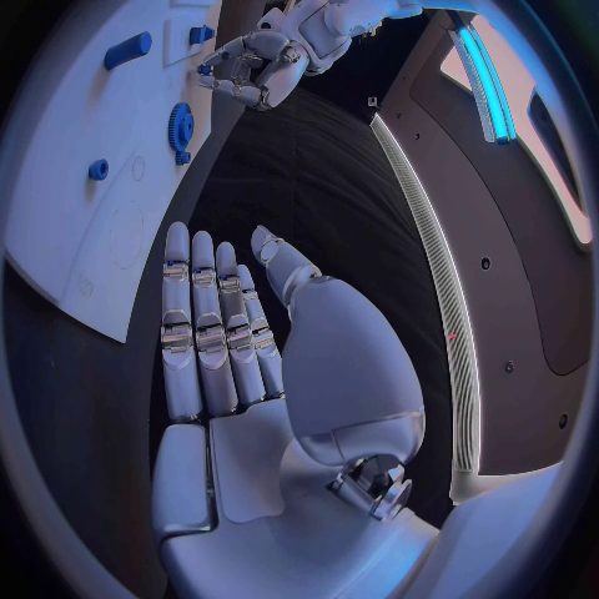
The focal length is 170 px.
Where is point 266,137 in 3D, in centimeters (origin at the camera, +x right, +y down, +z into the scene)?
(-18.3, -82.1, 86.8)

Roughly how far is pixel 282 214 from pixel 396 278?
88.1 centimetres

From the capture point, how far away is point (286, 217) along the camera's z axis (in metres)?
0.75

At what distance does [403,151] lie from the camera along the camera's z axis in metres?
1.68

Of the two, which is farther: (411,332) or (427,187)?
(427,187)

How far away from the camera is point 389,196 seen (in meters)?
1.47

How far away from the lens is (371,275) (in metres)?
0.95

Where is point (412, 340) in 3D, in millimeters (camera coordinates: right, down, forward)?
(827, 234, 995)

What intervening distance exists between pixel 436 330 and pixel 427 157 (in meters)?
1.60

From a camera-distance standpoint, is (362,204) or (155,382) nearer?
(155,382)

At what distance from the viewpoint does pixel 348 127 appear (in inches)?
64.04

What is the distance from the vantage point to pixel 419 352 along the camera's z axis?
3.284ft

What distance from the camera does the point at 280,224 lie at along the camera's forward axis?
0.72 metres

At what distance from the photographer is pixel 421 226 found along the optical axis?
1.58 meters

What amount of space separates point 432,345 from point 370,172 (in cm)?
142.9

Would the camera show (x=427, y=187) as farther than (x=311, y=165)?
Yes

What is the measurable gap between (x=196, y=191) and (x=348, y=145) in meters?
1.73

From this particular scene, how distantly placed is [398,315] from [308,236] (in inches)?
28.82

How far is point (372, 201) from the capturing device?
1232mm

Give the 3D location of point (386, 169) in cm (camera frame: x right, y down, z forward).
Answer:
(118.6, -135.3, 173.7)

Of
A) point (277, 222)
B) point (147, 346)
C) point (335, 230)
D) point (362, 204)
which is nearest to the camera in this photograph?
point (147, 346)

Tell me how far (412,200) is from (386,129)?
1.20m

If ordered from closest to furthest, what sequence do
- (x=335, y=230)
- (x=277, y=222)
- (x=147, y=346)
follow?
(x=147, y=346), (x=277, y=222), (x=335, y=230)
